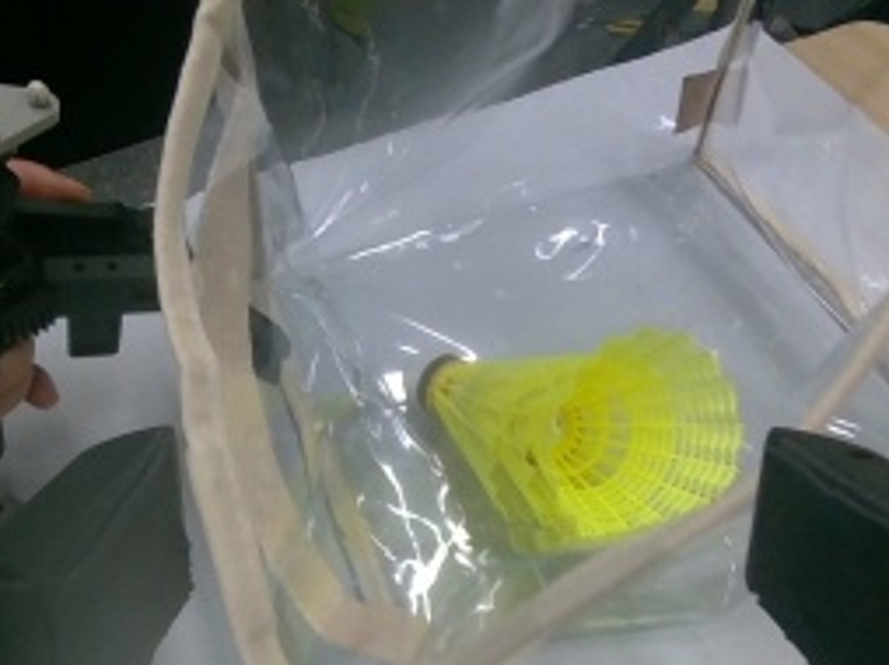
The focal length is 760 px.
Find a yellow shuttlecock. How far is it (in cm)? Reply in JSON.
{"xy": [596, 435], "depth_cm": 24.7}
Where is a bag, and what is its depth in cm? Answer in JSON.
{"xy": [526, 274], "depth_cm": 36.4}
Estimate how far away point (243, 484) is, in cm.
17.0
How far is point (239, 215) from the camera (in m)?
0.22
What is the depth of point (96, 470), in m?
0.09
